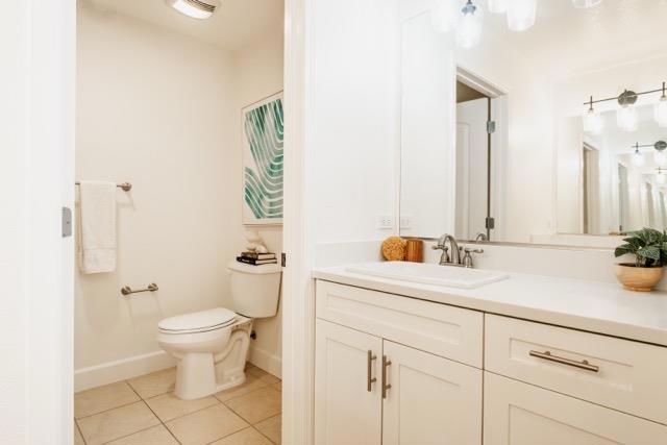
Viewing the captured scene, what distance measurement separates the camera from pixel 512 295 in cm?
98

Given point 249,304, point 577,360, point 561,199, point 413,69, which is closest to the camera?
point 577,360

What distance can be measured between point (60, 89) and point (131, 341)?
2029 millimetres

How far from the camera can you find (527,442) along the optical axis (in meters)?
0.84

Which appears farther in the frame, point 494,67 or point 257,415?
point 257,415

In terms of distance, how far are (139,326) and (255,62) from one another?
2.05 meters

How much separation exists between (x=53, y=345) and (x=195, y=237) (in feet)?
6.30

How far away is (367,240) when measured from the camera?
1.68 m

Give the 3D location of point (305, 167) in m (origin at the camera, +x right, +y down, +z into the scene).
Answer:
(-0.11, -0.22, 1.40)

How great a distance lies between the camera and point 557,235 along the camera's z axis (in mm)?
1328

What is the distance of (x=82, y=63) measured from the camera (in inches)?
84.4

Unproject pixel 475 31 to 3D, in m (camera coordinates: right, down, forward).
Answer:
(0.64, -0.86, 1.58)

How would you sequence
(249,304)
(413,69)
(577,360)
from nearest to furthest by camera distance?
(577,360)
(413,69)
(249,304)

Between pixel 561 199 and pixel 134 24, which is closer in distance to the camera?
pixel 561 199

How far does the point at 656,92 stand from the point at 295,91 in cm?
125

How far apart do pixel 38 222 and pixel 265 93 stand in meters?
1.99

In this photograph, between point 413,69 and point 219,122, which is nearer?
point 413,69

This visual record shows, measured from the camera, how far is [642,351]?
711 millimetres

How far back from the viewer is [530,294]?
1005 mm

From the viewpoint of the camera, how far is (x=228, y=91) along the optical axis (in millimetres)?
2785

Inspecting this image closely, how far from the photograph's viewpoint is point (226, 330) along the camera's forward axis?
6.91 ft

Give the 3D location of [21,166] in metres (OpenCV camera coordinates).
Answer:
(-0.63, -0.11, 0.71)

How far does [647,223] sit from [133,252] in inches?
105
